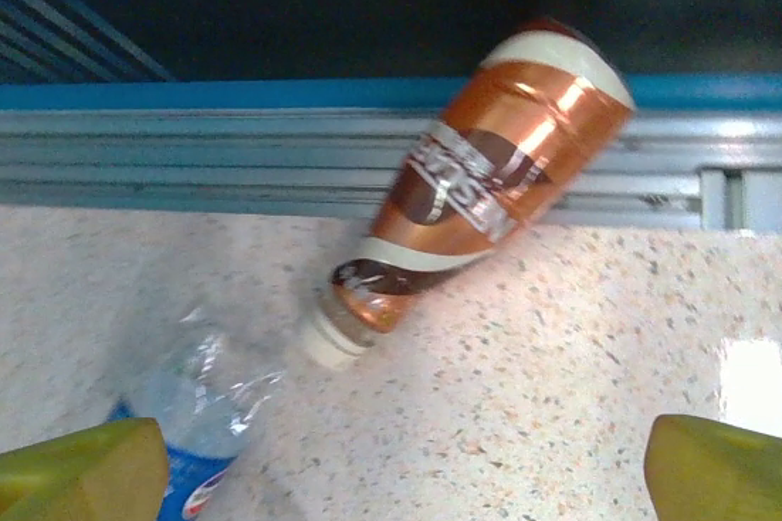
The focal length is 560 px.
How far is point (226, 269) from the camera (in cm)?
28.0
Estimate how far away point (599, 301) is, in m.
0.24
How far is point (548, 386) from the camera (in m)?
0.24
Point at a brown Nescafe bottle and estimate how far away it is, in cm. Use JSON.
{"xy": [544, 104], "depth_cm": 19.9}
